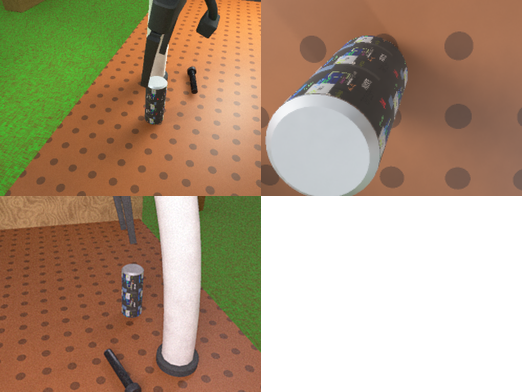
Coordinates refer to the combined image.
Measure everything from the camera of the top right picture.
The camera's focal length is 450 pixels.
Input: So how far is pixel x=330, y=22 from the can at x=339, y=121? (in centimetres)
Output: Around 14.0 centimetres, point to point.
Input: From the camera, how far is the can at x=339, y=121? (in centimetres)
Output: Roughly 19.0 centimetres.
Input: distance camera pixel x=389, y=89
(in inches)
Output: About 9.6 inches from the camera.
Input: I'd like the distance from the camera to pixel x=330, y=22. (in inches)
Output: 12.4 inches or so.
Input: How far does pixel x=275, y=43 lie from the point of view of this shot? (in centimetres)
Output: Maybe 32.5 centimetres.
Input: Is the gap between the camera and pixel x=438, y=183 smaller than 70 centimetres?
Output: Yep.
